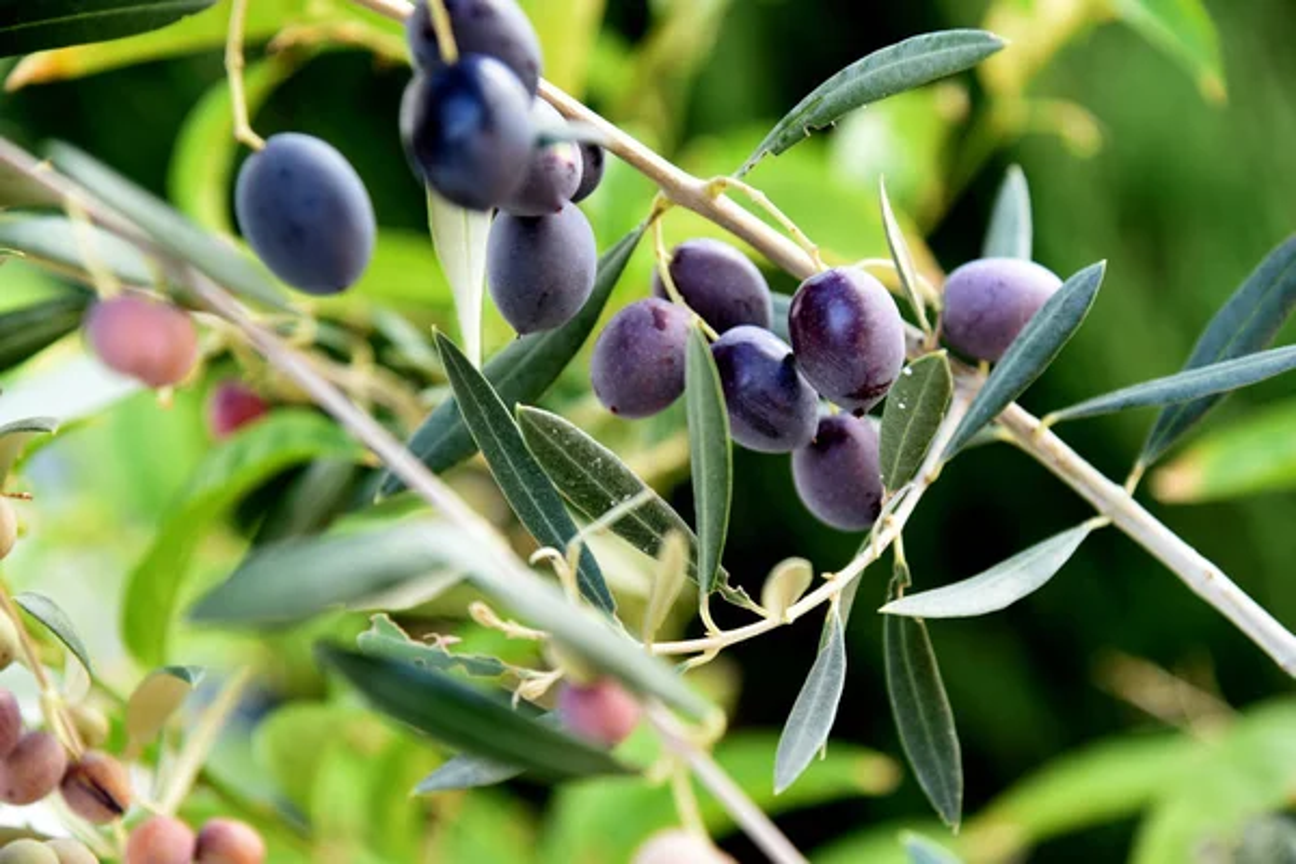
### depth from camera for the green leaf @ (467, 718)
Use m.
Somewhere near 0.299m.

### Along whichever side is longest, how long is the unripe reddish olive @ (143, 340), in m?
It's about 0.017m long.

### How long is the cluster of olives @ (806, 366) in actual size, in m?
Best guess, 0.074m.

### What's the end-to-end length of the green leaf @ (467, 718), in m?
I'd say 0.044m.

